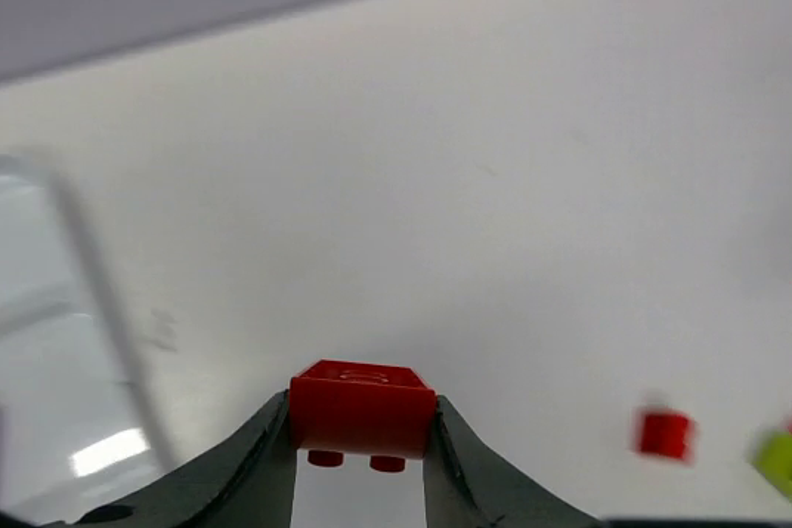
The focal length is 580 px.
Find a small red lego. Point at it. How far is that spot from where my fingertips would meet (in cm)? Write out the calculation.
Where the fingertips would meet: pixel (362, 403), depth ~ 14.9 cm
Small red lego: pixel (664, 434), depth ~ 40.4 cm
Ahead = object depth - fingertip depth = 40.4 - 14.9 = 25.5 cm
Right of the fingertips ~ 20.2 cm
Down from the fingertips ~ 5.2 cm
Distance = sqrt(ahead**2 + right**2 + down**2) = sqrt(25.5**2 + 20.2**2 + 5.2**2) = 32.9 cm
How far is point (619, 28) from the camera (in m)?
0.442
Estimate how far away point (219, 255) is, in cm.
35.8
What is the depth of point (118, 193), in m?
0.349
